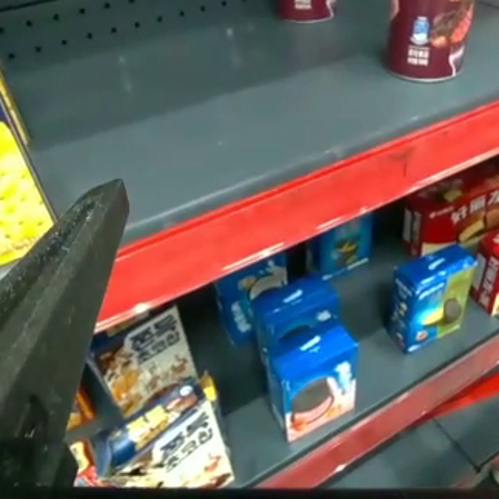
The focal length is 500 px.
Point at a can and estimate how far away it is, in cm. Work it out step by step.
Position in the image: (418, 45)
Edges: (391, 8), (471, 14)
Span in the image = √((471 − 391)² + (14 − 8)²) = 80 px
True span ≈ 6.2 cm
Depth = focal length × true span ÷ span in the image = 500 × 6.2 ÷ 80 = 38.8 cm
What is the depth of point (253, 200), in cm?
32.1
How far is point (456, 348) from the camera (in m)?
0.707
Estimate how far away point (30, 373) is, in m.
0.078
